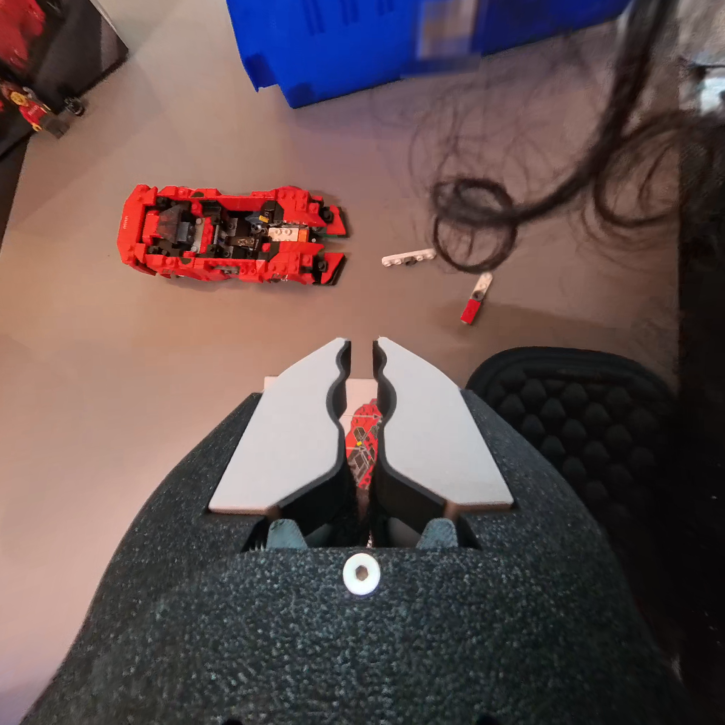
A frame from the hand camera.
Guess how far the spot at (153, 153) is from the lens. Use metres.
about 0.28m

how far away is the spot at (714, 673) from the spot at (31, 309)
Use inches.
about 21in

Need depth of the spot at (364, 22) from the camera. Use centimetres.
about 20cm

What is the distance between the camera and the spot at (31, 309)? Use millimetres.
about 275mm

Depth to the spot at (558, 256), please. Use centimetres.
about 22cm

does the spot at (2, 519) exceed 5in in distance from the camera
yes

